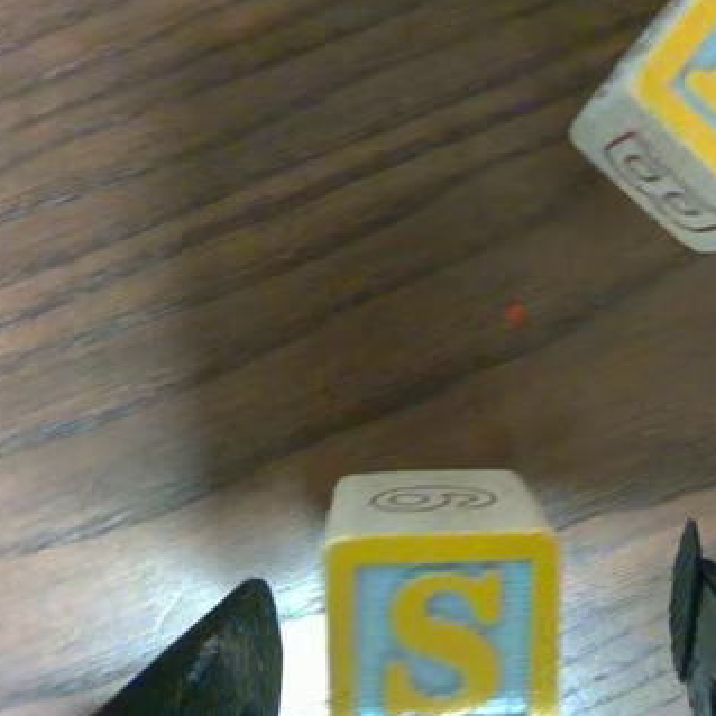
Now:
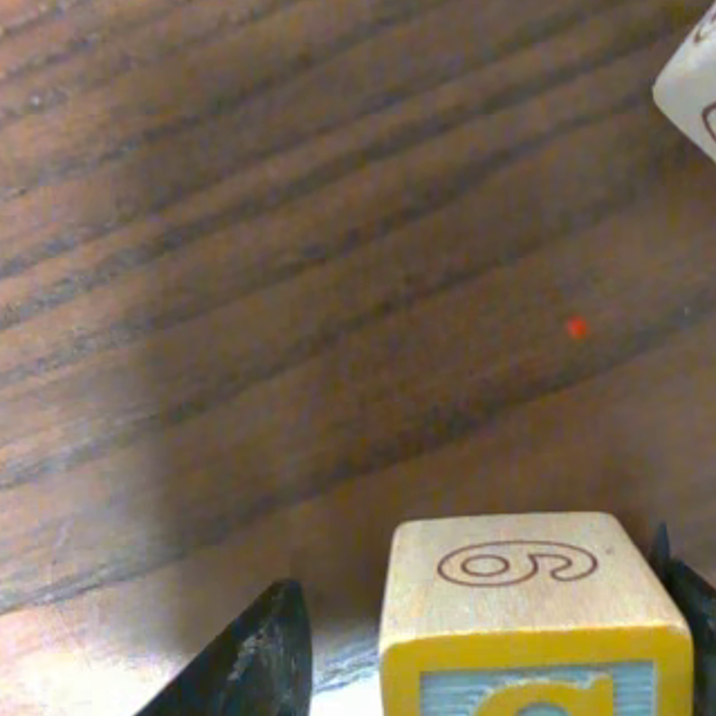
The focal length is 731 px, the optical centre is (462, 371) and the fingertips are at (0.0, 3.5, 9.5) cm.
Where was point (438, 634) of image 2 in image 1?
[366, 537]
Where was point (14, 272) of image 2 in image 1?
[60, 264]
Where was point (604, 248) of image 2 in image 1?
[535, 251]
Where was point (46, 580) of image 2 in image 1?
[74, 521]
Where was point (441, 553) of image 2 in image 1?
[374, 492]
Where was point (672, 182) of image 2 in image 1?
[587, 201]
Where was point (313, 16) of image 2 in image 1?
[308, 67]
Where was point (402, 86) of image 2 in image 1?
[377, 123]
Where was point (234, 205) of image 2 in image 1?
[242, 213]
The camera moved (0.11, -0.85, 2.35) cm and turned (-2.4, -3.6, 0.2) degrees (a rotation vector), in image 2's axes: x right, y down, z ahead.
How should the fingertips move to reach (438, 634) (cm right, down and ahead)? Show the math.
In image 1: (366, 537)
Lens distortion: small
With the camera's turn undone = (366, 537) rotated by (2.4, 3.6, -0.2) degrees = (414, 504)
Disparity in y = 504 − 634 = -130 px
Pixels from centre = 504 − 371 = 133 px
Depth = (focal length × move down − pixels from centre × move ahead) ÷ disparity = (731 × (-0.85) − 133 × 2.35) ÷ (-130) = (-621.35 − 312.55) ÷ (-130) = -933.9 ÷ (-130) = 7.2 cm
Right of the camera = (x − centre x) × depth ÷ focal length = (438 − 462) × 7.2 ÷ 731 = -0.2 cm
Down from the camera = (y − centre y) × depth ÷ focal length = (634 − 371) × 7.2 ÷ 731 = 2.6 cm
From the fingertips = (right, down, depth) − fingertips = (-0.2, 2.6, 7.2) − (0.0, 3.5, 9.5) = (-0.2, -0.9, -2.3) cm
Between the fingers? maybe
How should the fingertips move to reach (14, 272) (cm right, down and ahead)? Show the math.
In image 1: (60, 264)
Lens distortion: small
With the camera's turn undone = (60, 264) rotated by (2.4, 3.6, -0.2) degrees = (115, 238)
Disparity in x = 115 − 14 = 101 px
Pixels from centre = 115 − 462 = -347 px
Depth = (focal length × move right − pixels from centre × move ahead) ÷ disparity = (731 × 0.11 − (-347) × 2.35) ÷ 101 = (80.41 − (-815.45)) ÷ 101 = 895.86 ÷ 101 = 8.9 cm
Right of the camera = (x − centre x) × depth ÷ focal length = (14 − 462) × 8.9 ÷ 731 = -5.5 cm
Down from the camera = (y − centre y) × depth ÷ focal length = (272 − 371) × 8.9 ÷ 731 = -1.2 cm
From the fingertips = (right, down, depth) − fingertips = (-5.5, -1.2, 8.9) − (0.0, 3.5, 9.5) = (-5.5, -4.7, -0.6) cm
Between the fingers? no
